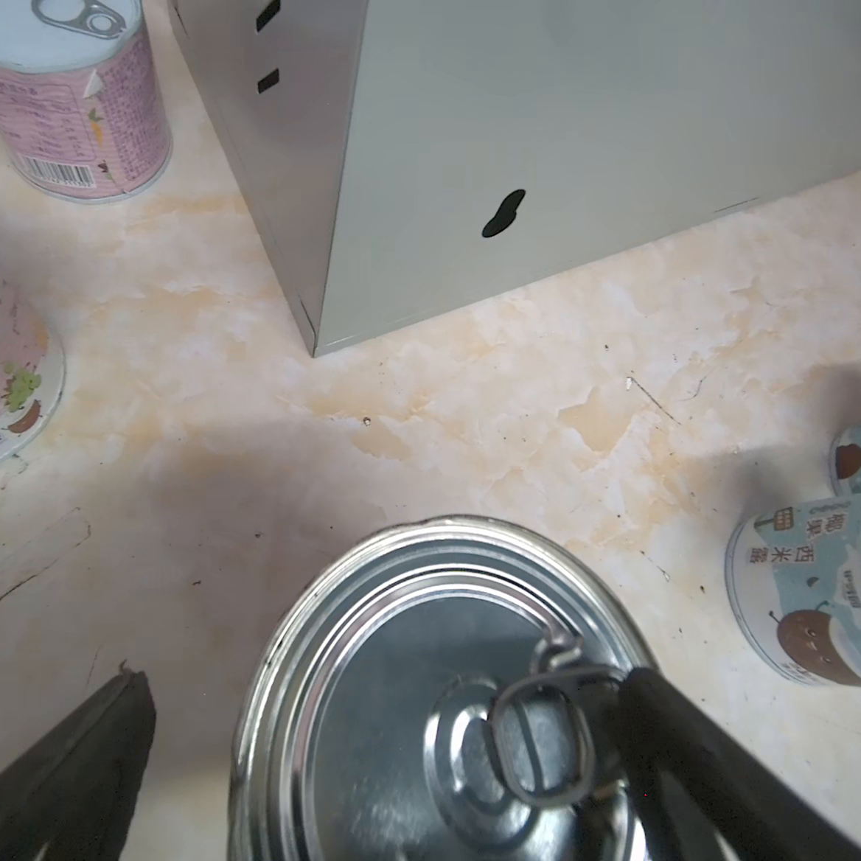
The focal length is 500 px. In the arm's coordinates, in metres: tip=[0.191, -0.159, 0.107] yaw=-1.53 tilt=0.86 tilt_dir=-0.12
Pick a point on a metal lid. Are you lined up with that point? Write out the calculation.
Metal lid: at (436, 690)
Going straight down, the gripper lands at: (375, 708)
Error right in the picture ≈ 0.010 m
Error up in the picture ≈ 0.003 m
Picture right, in the arm's axes = (cos(yaw), sin(yaw)) = (cos(-1.53), sin(-1.53)) = (0.041, -0.999)
Picture up, in the arm's axes = (-sin(yaw), cos(yaw)) = (0.999, 0.041)
Move = error right · picture right + error up · picture up = 0.010 · (0.041, -0.999) + 0.003 · (0.999, 0.041) = (0.003, -0.010) m
Goal = tip + move = (0.191, -0.159) + (0.003, -0.010) = (0.194, -0.169) m
Length of the move = √(0.003² + (-0.010)²) = 0.010 m
Lined up (within 0.02 m)? 0.010 < 0.02, so yes
